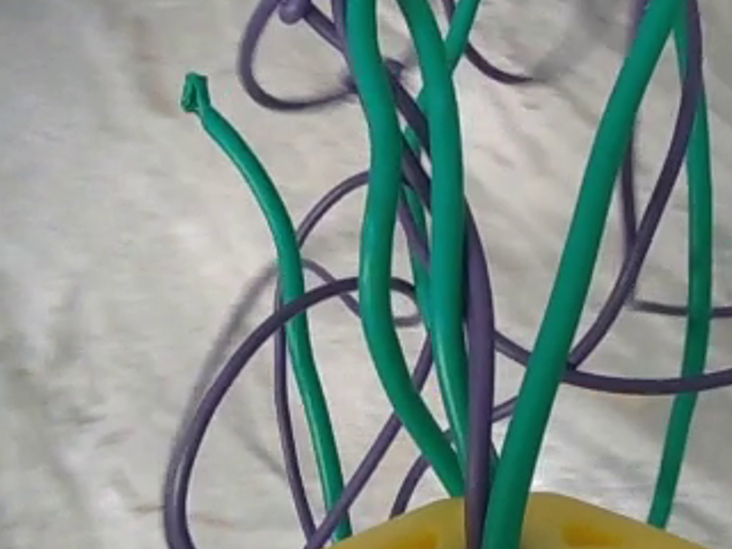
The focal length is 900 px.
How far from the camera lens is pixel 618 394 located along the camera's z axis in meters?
0.16

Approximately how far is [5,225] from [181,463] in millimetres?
110

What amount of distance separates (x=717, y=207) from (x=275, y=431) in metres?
0.11

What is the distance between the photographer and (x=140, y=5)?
25.4cm

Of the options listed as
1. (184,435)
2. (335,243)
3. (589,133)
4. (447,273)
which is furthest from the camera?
(184,435)

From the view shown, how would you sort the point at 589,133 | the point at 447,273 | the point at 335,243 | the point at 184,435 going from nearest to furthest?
the point at 447,273 < the point at 589,133 < the point at 335,243 < the point at 184,435

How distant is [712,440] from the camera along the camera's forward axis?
14.4 cm

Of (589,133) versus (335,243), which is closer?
(589,133)

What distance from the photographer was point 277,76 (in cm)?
21.6

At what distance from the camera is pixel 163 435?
237 millimetres

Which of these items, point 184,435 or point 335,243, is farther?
point 184,435

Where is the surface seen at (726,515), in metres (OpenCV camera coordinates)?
(0.059, 0.040, 0.142)

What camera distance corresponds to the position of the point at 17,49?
295 mm

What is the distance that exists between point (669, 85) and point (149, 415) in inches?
6.19

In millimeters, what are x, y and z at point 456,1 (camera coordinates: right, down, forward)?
(19, -57, 182)

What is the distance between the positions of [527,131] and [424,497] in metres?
0.08

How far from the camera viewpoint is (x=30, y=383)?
0.913 ft

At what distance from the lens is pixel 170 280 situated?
0.782 feet

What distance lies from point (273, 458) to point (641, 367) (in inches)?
3.69

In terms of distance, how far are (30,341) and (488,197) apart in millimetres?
164

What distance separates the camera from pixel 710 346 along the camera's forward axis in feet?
0.47

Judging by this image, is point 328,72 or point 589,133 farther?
point 328,72

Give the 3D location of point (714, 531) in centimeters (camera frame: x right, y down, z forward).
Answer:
(5.7, 4.2, 14.4)
